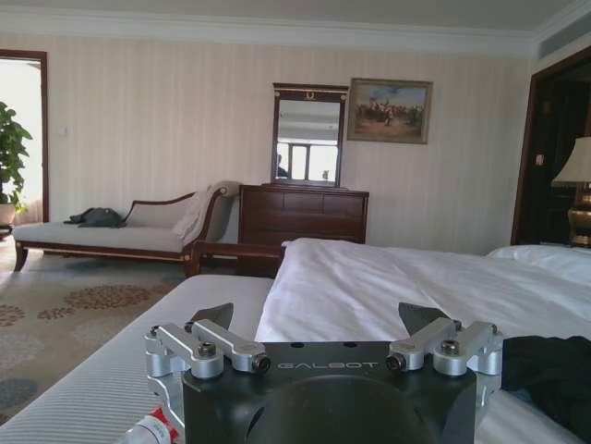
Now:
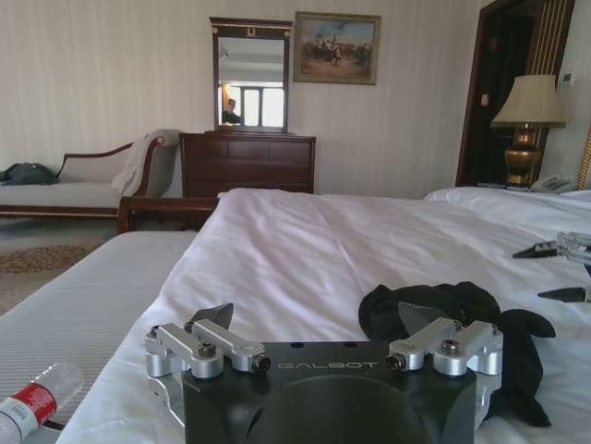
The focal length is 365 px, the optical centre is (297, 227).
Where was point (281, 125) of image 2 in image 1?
[333, 180]
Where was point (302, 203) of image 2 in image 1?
[370, 254]
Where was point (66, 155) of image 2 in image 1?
[134, 202]
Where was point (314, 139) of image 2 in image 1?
[367, 194]
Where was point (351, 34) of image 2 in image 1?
[403, 98]
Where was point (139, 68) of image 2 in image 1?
[207, 126]
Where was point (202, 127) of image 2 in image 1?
[259, 179]
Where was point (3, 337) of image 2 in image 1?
[113, 363]
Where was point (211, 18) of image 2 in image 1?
[274, 84]
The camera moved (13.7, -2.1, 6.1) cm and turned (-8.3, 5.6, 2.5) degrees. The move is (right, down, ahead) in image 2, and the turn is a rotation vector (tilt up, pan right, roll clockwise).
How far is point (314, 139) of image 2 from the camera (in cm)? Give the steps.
Match in image 1: (367, 194)
Lens distortion: small
Without the rotation = (367, 194) rotated by (8.3, -5.6, -2.5) degrees = (329, 138)
Shift in x = 329 − 314 = 15 px
Pixels from centre = 329 − 297 = 32 px
Depth = (focal length × move right − pixels from centre × move ahead) ÷ shift = (365 × 13.7 − 32 × 6.1) ÷ 15 = (5000.5 − 195.2) ÷ 15 = 4805.3 ÷ 15 = 320.4 cm
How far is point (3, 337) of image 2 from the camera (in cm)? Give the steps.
Match in image 1: (113, 363)
Lens distortion: small
Without the rotation = (113, 363) rotated by (8.3, -5.6, -2.5) degrees = (81, 320)
Shift in x = 81 − 3 = 78 px
Pixels from centre = 81 − 297 = -216 px
Depth = (focal length × move right − pixels from centre × move ahead) ÷ shift = (365 × 13.7 − (-216) × 6.1) ÷ 78 = (5000.5 − (-1317.6)) ÷ 78 = 6318.1 ÷ 78 = 81.0 cm
